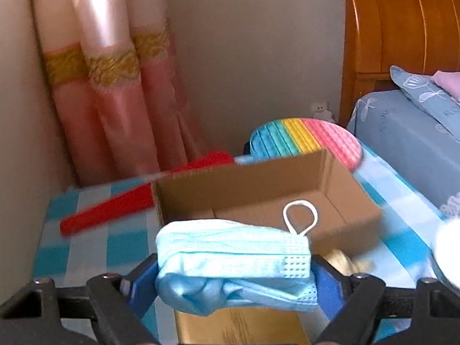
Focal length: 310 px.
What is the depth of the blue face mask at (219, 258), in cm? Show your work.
Physical size ≈ 6.4 cm
Edge pixels: (158, 261), (310, 255)
Apparent size = √((310 − 158)² + (261 − 255)²) = 152 px
Depth = focal length × physical size ÷ apparent size = 310 × 6.4 ÷ 152 = 13.1 cm
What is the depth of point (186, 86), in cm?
108.1
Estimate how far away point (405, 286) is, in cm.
29.3
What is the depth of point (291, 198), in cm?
41.4
